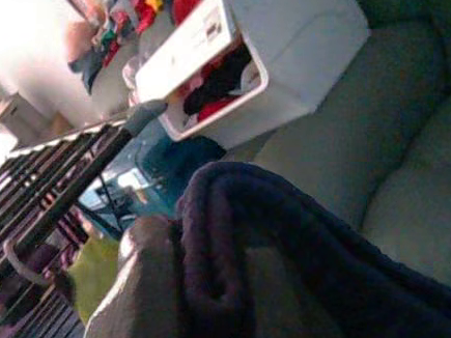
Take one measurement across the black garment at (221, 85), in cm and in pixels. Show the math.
Actual span ≈ 5.8 cm
Edge pixels: (209, 73), (228, 92)
Span in the image = sqrt((228 - 209)^2 + (92 - 73)^2) = 27 px
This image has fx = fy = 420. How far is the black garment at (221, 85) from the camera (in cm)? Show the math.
Depth = focal length * actual span / span in the image = 420 * 5.8 / 27 = 90.2 cm
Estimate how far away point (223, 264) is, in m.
0.07
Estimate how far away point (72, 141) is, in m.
0.69
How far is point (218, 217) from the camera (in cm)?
7.9
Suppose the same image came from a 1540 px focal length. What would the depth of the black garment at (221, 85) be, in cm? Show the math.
Depth = focal length * actual span / span in the image = 1540 * 5.8 / 27 = 330.8 cm
